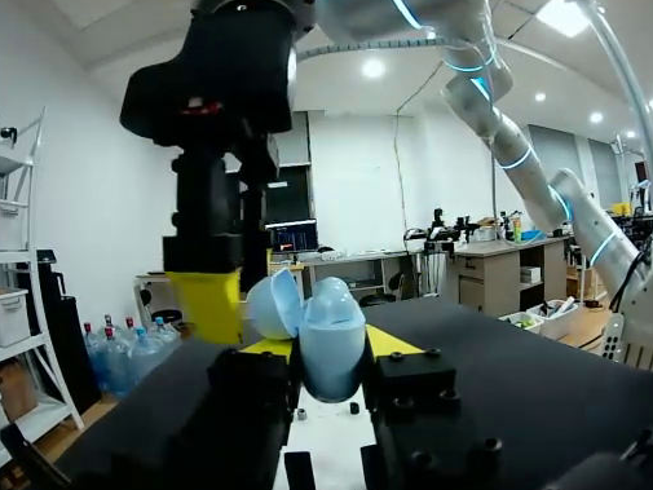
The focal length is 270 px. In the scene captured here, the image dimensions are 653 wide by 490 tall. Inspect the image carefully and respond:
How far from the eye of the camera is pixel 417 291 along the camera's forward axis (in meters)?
2.599

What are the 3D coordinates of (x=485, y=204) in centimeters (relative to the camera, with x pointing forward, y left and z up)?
(295.8, -198.4, 47.1)

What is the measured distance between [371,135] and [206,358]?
3105 mm

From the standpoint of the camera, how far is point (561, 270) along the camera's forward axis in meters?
1.705

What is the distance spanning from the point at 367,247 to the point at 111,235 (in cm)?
263.3

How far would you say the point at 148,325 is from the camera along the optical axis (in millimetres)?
2144

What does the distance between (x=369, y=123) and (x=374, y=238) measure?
1.396 metres

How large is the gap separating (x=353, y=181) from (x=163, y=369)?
288.0cm

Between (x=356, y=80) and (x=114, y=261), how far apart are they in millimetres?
2826

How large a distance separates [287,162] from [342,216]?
35.53 inches

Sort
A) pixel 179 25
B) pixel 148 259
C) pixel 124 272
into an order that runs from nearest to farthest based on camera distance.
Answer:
pixel 179 25
pixel 124 272
pixel 148 259

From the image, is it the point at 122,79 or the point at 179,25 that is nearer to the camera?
the point at 179,25

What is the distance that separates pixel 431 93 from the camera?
2531mm

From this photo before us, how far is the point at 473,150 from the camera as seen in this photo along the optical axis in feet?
9.625

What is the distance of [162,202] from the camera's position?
2.806 metres

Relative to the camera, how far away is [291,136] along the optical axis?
3048mm

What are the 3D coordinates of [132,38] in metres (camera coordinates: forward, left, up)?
(1.177, 1.472, 1.496)

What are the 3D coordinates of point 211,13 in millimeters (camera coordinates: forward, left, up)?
(110, 72, 140)

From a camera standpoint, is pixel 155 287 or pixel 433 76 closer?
pixel 433 76

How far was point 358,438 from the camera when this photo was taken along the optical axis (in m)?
0.222

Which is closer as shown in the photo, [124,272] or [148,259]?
[124,272]

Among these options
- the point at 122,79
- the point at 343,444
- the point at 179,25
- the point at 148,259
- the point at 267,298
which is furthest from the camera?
the point at 148,259

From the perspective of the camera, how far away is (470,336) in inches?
17.14
